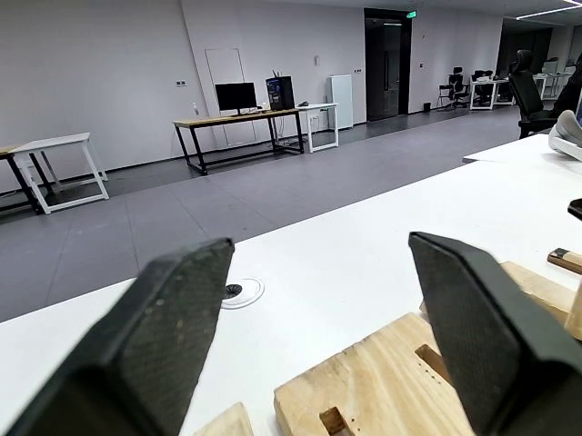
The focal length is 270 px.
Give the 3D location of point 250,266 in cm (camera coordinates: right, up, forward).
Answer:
(-7.5, -5.0, 41.0)

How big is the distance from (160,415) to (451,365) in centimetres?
7.1

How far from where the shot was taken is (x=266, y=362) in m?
0.26

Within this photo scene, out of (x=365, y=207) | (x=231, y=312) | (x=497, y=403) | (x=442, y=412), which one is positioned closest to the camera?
(x=497, y=403)

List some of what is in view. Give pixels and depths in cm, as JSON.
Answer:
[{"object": "round disc", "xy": [238, 292], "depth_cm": 35.7}]

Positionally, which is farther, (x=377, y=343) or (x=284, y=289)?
(x=284, y=289)

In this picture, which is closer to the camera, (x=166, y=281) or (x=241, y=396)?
(x=166, y=281)

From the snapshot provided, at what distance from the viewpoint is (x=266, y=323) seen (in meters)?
0.31

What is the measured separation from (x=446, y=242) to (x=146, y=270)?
0.259 feet

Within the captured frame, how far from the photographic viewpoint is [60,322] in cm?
33.3

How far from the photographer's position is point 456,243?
75mm

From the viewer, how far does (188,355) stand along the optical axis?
0.07m

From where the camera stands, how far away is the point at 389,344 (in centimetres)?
22.0

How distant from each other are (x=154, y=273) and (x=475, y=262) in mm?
76

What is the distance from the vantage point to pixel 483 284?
60 mm

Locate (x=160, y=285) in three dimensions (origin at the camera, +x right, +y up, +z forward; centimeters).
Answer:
(-3.2, -1.2, 6.2)

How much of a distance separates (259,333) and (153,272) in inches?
9.79

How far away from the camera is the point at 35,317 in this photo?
13.49 inches
